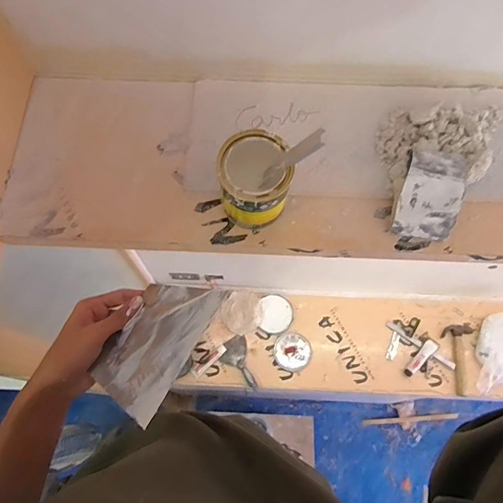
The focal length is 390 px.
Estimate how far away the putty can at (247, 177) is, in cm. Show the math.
Edges: (254, 128), (254, 227)
Actual span ~ 14.7 cm
Span in the image = 227 - 128 = 99 px
Depth = focal length * actual span / span in the image = 390 * 14.7 / 99 = 57.9 cm
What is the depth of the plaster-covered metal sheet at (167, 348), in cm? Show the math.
Edges: (221, 288), (138, 426)
Actual span ~ 16.1 cm
Span in the image = sqrt((221 - 138)**2 + (426 - 288)**2) = 161 px
Depth = focal length * actual span / span in the image = 390 * 16.1 / 161 = 39.0 cm
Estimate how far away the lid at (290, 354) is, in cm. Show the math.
Edges: (292, 332), (292, 372)
Actual span ~ 16.6 cm
Span in the image = 372 - 332 = 40 px
Depth = focal length * actual span / span in the image = 390 * 16.6 / 40 = 161.9 cm
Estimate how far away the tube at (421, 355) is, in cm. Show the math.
Edges: (434, 342), (406, 375)
Actual span ~ 17.9 cm
Span in the image = sqrt((434 - 406)**2 + (375 - 342)**2) = 43 px
Depth = focal length * actual span / span in the image = 390 * 17.9 / 43 = 162.3 cm
